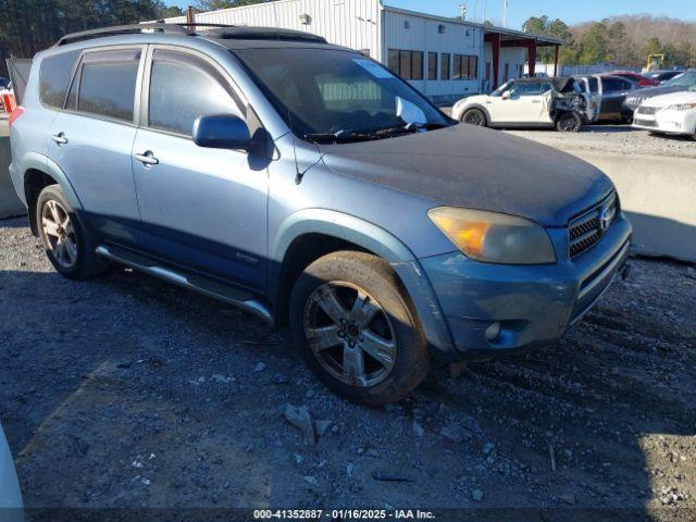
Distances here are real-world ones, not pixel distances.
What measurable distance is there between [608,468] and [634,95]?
16235 mm

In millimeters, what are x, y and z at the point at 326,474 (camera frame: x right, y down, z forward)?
(-98, 987, 2600)

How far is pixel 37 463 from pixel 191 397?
0.80 metres

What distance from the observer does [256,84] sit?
10.5ft

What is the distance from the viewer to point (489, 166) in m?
2.97

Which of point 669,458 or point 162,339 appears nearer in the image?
point 669,458

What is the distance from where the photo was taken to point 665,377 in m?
3.30

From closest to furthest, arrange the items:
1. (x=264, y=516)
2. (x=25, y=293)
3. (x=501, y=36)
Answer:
(x=264, y=516)
(x=25, y=293)
(x=501, y=36)

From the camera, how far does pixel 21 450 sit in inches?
109

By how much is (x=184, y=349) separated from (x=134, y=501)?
4.45 feet

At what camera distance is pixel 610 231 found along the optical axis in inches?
125

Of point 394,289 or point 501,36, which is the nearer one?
point 394,289

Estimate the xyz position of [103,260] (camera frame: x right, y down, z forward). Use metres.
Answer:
(-2.02, 0.00, 4.65)

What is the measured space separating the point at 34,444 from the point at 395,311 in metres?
1.91

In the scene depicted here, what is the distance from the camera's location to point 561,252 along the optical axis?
2.59 metres

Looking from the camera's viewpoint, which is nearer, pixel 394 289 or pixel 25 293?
pixel 394 289

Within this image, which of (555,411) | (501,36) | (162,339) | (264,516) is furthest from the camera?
(501,36)

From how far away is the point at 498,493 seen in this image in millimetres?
2490

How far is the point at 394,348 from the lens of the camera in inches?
110

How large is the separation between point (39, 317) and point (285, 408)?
2331 millimetres

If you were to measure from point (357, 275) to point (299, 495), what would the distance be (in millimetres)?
1041

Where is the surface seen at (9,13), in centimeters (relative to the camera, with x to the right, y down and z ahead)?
(-2822, -2061, 4688)

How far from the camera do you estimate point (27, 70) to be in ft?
27.6
